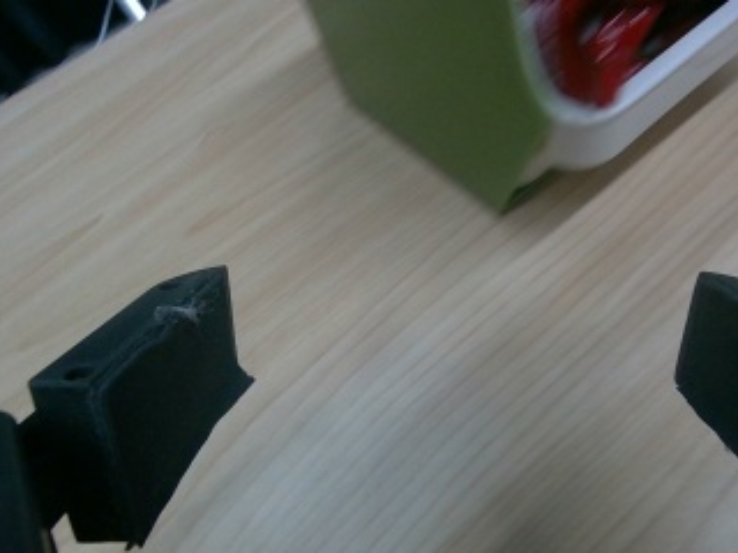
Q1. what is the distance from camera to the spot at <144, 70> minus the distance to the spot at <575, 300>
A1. Approx. 7.3 inches.

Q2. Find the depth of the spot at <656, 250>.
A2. Approx. 6.6 inches.

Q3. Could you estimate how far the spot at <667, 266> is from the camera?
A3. Approx. 6.4 inches.

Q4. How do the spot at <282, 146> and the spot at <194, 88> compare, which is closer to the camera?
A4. The spot at <282, 146>.

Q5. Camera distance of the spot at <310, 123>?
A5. Approx. 10.4 inches.

